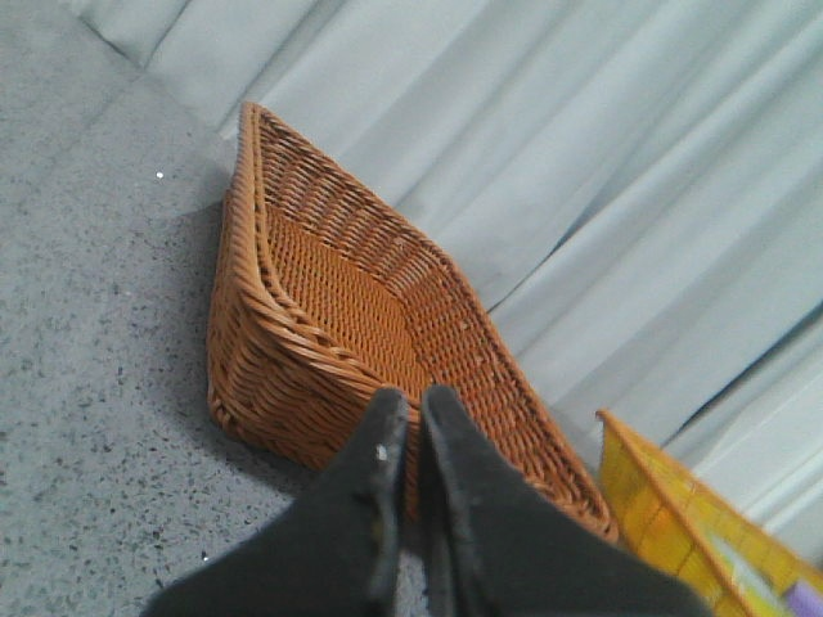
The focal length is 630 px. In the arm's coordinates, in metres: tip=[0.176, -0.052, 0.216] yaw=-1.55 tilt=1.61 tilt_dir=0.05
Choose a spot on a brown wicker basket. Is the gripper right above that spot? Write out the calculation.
Brown wicker basket: at (336, 347)
Going straight down, the gripper lands: below the picture
Error right in the picture ≈ 0.000 m
Error up in the picture ≈ 0.111 m
Picture right, in the arm's axes = (cos(yaw), sin(yaw)) = (cos(-1.55), sin(-1.55)) = (0.021, -1.000)
Picture up, in the arm's axes = (-sin(yaw), cos(yaw)) = (1.000, 0.021)
Move = error right × picture right + error up × picture up = 0.000 × (0.021, -1.000) + 0.111 × (1.000, 0.021) = (0.111, 0.002) m
Target = tip + move = (0.176, -0.052) + (0.111, 0.002) = (0.287, -0.050) m
Length of the move = √(0.111² + 0.002²) = 0.111 m
Lined up (within 0.02 m)? 0.111 ≥ 0.02, so no
